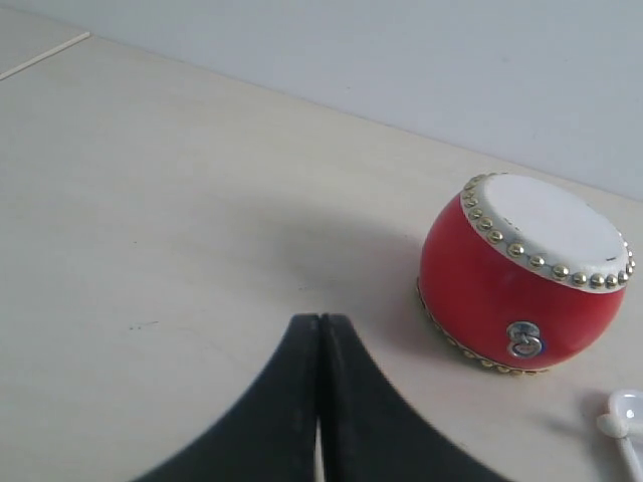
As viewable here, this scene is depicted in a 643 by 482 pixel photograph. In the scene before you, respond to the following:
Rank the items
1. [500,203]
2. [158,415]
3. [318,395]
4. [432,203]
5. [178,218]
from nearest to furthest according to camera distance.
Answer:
1. [318,395]
2. [158,415]
3. [500,203]
4. [178,218]
5. [432,203]

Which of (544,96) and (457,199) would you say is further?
(544,96)

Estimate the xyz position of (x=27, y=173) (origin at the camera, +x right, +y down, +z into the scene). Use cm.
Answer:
(-22.9, -3.6, 39.2)

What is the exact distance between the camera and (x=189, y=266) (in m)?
0.357

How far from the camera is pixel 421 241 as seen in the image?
0.458 metres

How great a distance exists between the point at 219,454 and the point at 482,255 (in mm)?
279

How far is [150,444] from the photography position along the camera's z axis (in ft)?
0.834

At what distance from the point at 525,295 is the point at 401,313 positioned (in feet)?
0.324

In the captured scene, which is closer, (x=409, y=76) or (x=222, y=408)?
(x=222, y=408)

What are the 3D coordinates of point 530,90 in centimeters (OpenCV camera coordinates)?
(25.2, -15.3, 59.5)

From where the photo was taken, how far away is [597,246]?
0.319 meters

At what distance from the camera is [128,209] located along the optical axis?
15.34 inches

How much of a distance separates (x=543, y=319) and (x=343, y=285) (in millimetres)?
142

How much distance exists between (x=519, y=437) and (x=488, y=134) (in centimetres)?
41.3

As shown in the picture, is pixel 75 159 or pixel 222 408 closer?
pixel 222 408

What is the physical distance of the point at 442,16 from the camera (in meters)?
0.562

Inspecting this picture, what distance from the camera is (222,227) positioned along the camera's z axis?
1.316 feet

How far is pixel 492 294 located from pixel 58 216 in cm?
30.7

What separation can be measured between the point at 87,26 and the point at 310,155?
0.347 m

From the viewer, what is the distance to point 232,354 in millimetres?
308

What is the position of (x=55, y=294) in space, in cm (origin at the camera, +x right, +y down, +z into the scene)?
(-16.4, 4.7, 31.0)

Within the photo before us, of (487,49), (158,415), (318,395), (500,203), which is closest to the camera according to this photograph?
(318,395)

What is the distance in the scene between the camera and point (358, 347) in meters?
0.098
